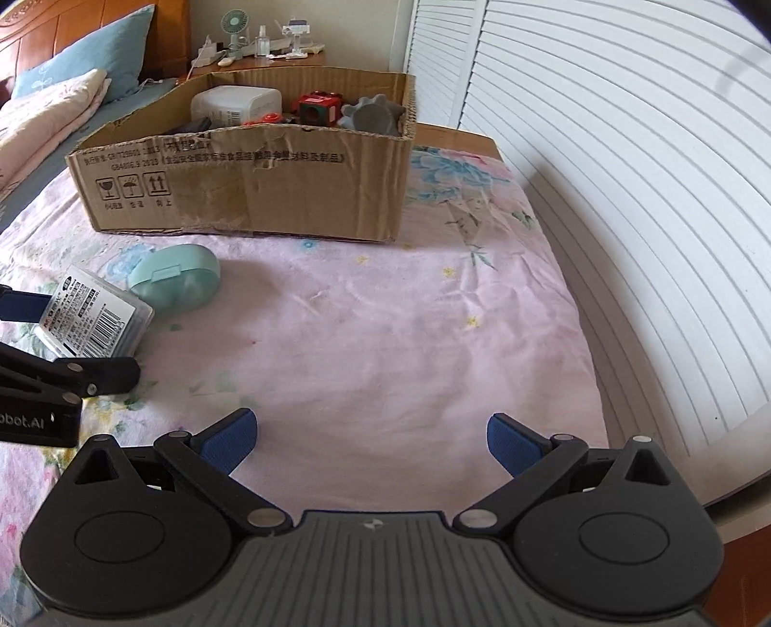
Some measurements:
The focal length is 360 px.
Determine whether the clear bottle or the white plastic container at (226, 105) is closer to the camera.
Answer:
The white plastic container.
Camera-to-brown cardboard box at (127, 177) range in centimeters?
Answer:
18.7 cm.
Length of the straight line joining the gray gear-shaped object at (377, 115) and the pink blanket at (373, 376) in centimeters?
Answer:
20.2 cm.
